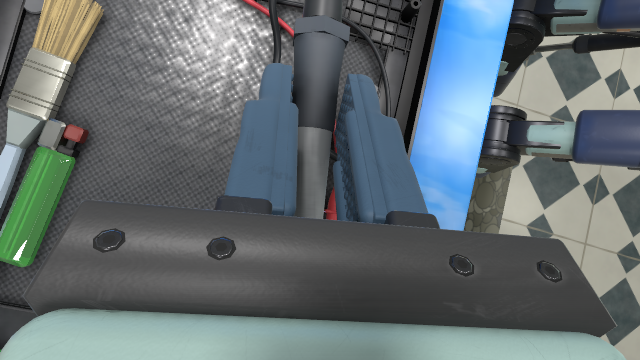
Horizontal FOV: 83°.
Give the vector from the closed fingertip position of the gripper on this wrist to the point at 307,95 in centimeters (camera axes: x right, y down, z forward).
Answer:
(-0.3, 0.0, -0.7)

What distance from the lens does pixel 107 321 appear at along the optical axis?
0.050 m

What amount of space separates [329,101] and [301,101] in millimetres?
11

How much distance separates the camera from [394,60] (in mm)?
232

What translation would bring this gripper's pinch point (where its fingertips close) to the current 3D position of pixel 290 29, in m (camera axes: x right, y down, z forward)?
(-0.016, -0.058, 0.070)

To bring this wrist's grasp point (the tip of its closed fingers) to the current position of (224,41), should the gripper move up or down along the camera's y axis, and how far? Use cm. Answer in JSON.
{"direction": "up", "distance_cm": 5.1}

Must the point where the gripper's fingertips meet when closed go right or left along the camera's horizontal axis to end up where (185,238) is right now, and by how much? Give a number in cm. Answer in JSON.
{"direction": "left", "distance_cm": 2.1}

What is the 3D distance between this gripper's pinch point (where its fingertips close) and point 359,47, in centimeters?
10.0

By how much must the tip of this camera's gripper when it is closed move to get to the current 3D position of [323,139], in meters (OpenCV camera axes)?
(0.003, 0.017, -0.005)

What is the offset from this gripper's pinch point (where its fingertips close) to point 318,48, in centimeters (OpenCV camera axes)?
(0.1, -1.9, -0.7)

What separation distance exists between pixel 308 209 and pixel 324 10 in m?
0.079

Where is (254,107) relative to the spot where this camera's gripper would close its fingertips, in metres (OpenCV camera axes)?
(-0.018, 0.010, -0.038)

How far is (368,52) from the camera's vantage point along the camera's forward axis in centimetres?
23.2

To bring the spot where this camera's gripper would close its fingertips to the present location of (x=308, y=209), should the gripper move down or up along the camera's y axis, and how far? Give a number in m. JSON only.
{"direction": "down", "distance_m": 0.044}

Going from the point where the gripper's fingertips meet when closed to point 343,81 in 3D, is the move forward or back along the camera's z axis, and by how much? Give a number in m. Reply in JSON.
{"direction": "forward", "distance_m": 0.079}

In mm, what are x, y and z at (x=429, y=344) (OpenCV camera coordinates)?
(16, 24, 54)

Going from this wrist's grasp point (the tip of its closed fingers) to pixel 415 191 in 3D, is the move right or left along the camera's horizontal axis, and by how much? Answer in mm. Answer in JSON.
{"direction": "right", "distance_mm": 27}

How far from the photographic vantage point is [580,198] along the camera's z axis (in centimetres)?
103.1

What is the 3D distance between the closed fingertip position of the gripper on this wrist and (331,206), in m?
0.083

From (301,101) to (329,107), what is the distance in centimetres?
1.1
